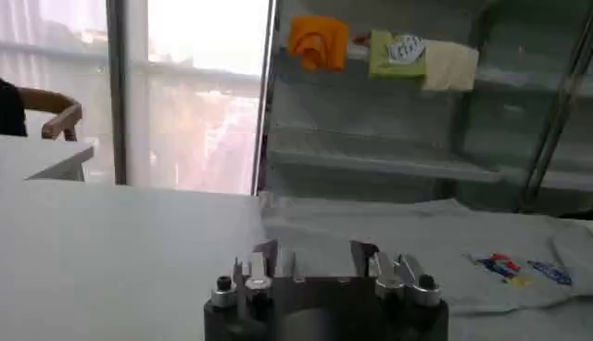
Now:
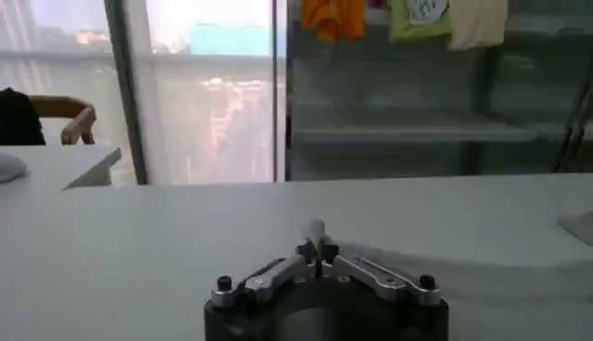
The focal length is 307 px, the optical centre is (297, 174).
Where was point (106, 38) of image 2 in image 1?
[104, 41]
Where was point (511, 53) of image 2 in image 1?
[485, 100]
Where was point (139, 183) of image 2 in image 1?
[117, 182]
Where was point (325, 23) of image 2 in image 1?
[309, 53]
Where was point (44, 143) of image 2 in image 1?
[25, 134]
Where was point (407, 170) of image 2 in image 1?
[381, 199]
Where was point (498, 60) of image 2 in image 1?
[472, 105]
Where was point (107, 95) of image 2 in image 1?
[97, 95]
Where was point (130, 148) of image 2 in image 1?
[113, 150]
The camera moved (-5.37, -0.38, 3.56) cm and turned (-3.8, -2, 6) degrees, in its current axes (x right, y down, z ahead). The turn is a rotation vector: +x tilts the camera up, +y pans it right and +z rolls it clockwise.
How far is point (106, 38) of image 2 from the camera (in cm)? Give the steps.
In image 1: (104, 41)
Lens distortion: small
Without the rotation = (104, 41) rotated by (3.8, 2, -6) degrees = (99, 40)
Shift in x = 99 - 106 = -7 px, too small to triangulate
Estimated depth ≈ 137.6 cm
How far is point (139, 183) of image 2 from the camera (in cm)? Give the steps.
In image 1: (117, 182)
Lens distortion: small
Without the rotation = (117, 182) rotated by (3.8, 2, -6) degrees = (132, 180)
Shift in x = 132 - 139 = -7 px, too small to triangulate
Estimated depth ≈ 160.1 cm
